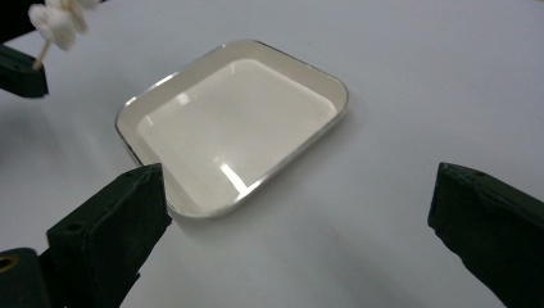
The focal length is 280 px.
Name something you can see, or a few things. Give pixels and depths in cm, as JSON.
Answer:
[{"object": "empty tray", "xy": [343, 96], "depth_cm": 20.4}, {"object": "marshmallows", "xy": [58, 26], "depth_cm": 15.2}]

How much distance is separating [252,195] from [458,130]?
0.481ft

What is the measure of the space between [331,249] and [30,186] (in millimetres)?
239

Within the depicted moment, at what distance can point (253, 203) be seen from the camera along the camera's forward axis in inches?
7.07

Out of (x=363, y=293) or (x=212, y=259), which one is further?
(x=212, y=259)

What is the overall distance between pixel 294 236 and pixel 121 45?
33.6 cm

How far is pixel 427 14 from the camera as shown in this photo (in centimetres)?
28.1

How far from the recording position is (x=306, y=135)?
0.204 metres

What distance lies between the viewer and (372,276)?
14.1 centimetres

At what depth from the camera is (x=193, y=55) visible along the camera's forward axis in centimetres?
30.8

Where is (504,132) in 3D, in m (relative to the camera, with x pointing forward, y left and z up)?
(0.181, -0.154, 0.014)

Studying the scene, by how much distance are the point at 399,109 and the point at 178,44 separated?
25.8cm

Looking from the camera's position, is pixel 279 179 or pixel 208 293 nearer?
pixel 208 293

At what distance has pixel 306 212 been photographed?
17.0 cm

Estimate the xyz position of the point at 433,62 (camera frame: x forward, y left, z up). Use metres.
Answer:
(0.235, -0.138, 0.079)

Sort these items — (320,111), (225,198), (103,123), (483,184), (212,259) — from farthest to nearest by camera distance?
(103,123) > (320,111) > (225,198) > (212,259) > (483,184)

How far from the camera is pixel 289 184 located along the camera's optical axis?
18.4cm

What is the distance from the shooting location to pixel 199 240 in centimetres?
16.9
